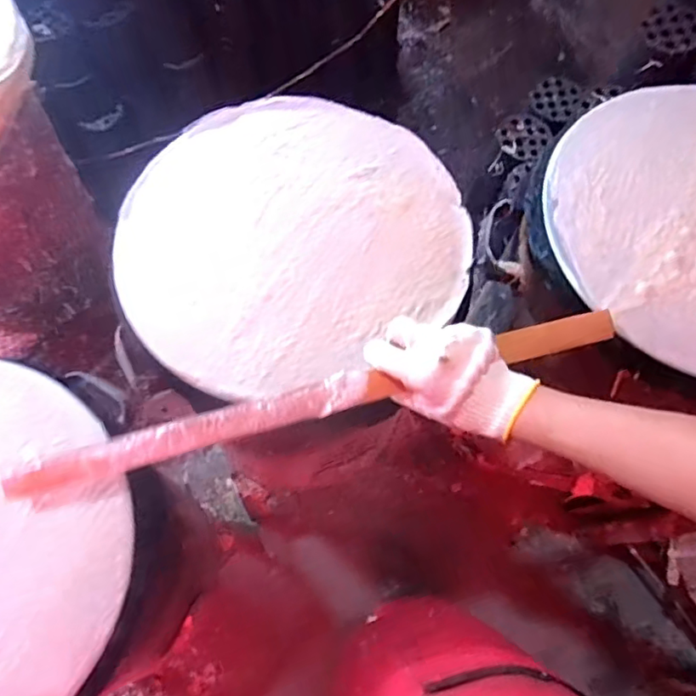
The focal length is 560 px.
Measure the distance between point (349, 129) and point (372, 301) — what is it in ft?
0.747

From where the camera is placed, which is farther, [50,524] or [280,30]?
[280,30]

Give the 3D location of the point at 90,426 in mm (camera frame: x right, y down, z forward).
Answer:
(-252, 77, 527)

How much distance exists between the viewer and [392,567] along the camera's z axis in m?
1.347

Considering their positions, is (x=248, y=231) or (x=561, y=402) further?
(x=248, y=231)

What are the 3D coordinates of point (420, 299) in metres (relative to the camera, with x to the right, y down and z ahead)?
(0.074, -0.048, 0.593)

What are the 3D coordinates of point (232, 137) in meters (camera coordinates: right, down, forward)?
(-0.135, -0.241, 0.668)

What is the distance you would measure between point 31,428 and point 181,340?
0.165 m

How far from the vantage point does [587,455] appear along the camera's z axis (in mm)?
429

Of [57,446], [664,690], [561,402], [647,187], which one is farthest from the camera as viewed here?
[664,690]

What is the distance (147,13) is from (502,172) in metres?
0.709

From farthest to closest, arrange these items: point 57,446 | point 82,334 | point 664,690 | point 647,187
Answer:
point 82,334 > point 664,690 > point 647,187 > point 57,446

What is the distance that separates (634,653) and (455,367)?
1.105m

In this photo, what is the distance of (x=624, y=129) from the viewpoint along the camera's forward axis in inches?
27.26

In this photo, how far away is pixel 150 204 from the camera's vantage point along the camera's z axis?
2.068ft

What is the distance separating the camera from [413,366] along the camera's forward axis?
489 millimetres

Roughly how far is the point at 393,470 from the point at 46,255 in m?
0.889

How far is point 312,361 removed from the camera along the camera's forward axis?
1.848 ft

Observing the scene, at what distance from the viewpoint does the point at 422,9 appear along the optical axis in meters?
1.812

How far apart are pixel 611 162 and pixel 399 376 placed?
0.382 metres

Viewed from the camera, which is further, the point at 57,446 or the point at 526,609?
the point at 526,609

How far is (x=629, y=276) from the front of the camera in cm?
60.5

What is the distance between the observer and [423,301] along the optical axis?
1.945 ft
